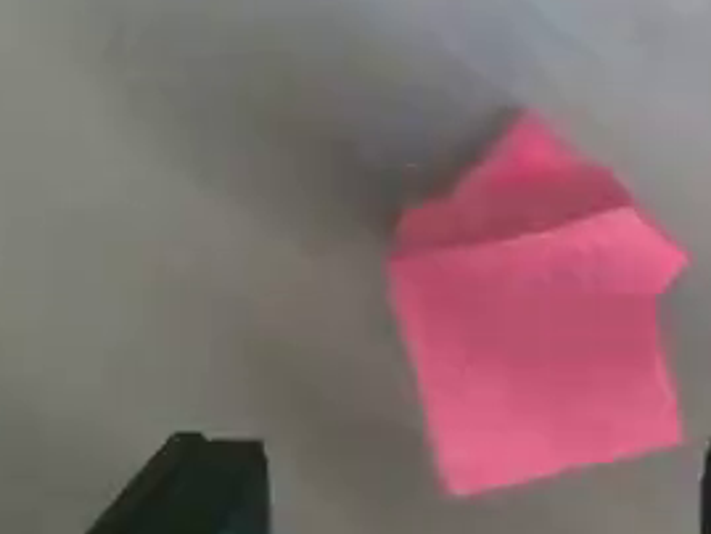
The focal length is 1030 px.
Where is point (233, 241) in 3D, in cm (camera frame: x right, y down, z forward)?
(-4.0, -1.0, 36.8)

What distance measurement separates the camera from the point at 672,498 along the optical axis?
0.371 m

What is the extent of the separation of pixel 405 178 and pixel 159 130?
8.4 cm

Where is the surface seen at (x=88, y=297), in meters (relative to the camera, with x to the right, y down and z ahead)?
(-0.089, 0.009, 0.380)

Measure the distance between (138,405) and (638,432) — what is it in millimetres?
205

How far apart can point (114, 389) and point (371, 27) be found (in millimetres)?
156

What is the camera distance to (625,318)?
23.1cm

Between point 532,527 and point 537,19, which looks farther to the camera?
point 532,527

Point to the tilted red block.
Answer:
(548, 323)

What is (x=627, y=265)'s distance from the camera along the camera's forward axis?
0.229 m

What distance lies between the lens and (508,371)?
23.8 centimetres

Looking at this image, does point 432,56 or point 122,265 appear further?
point 122,265

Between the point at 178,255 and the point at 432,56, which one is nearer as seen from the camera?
the point at 432,56

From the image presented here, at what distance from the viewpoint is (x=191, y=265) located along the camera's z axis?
1.222 feet

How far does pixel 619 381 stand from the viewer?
235 millimetres

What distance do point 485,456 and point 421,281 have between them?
4.4 cm

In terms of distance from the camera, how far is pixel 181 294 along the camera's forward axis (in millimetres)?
376

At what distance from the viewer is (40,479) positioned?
0.400 m
